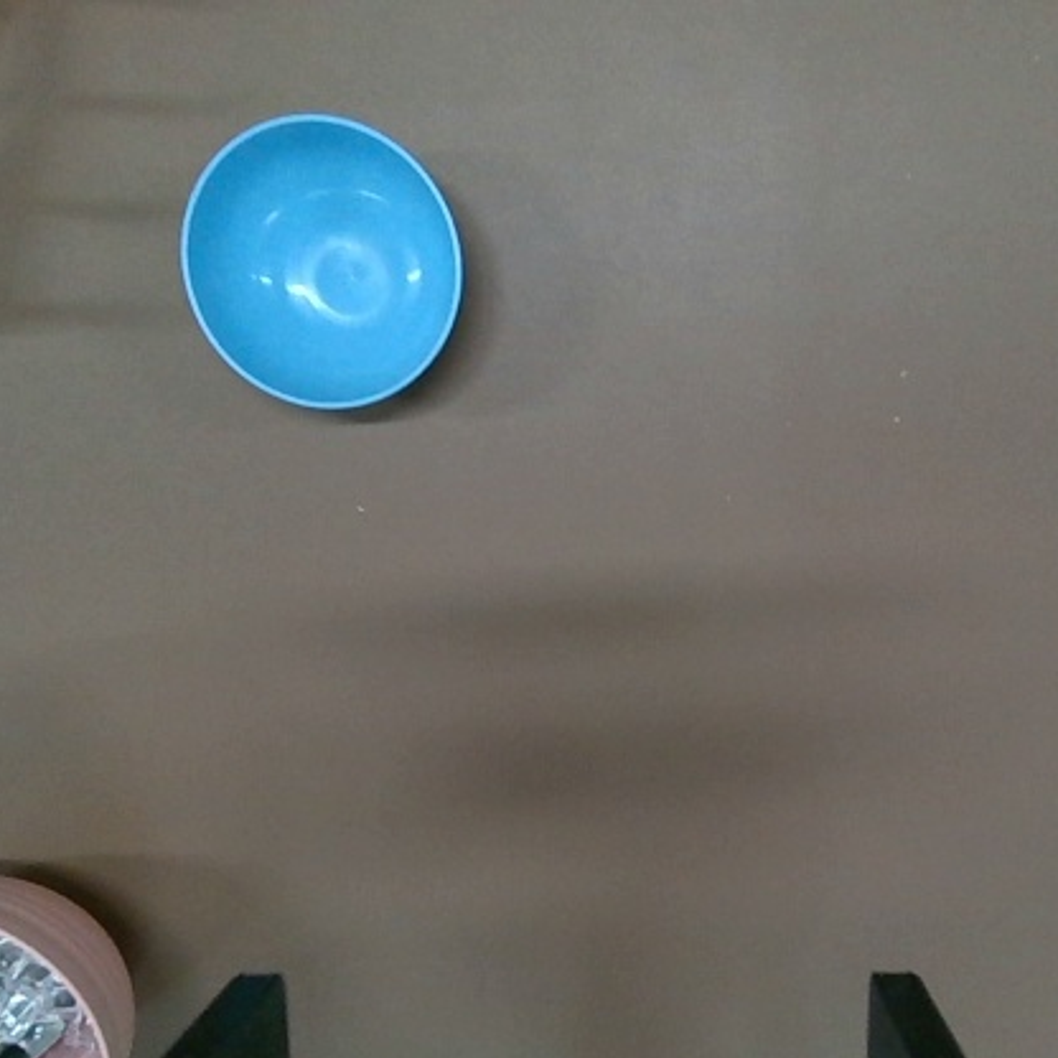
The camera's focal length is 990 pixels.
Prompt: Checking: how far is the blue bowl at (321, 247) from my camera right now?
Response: 50.3 cm.

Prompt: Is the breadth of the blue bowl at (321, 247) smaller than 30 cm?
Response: Yes.

